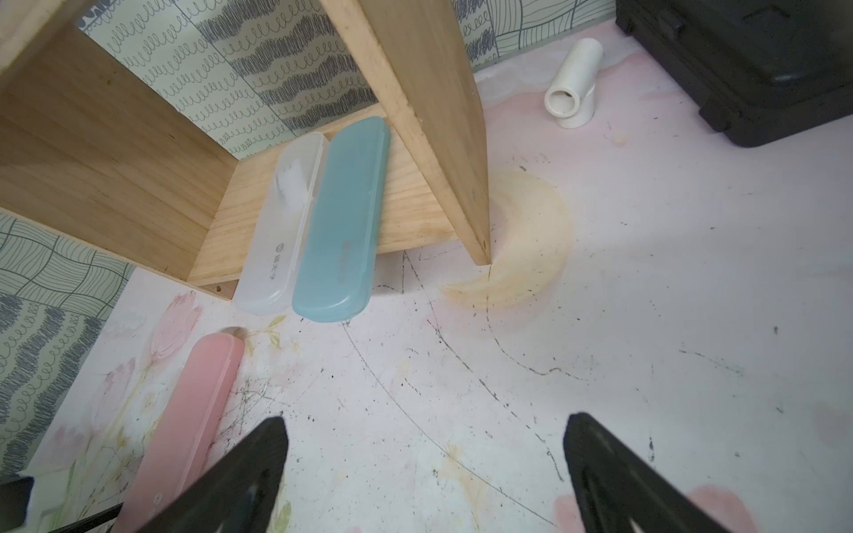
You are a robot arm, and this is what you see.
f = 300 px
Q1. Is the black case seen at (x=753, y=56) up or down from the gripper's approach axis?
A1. up

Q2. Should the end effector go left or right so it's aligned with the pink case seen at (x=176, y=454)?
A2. left

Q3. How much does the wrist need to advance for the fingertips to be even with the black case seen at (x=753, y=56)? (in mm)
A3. 181 millimeters

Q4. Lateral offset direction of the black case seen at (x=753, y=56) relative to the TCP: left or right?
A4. right

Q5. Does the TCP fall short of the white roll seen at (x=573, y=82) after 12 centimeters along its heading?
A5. yes

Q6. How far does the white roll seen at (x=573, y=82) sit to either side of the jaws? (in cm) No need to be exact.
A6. right by 14 centimeters

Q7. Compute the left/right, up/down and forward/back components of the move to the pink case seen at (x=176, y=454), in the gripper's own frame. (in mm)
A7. left by 275 millimeters, down by 240 millimeters, forward by 142 millimeters

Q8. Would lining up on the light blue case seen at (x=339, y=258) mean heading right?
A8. no

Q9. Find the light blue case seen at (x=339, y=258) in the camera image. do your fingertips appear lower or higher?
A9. lower

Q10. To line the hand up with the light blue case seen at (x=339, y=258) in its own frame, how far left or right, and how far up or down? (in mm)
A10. left by 75 millimeters, down by 29 millimeters

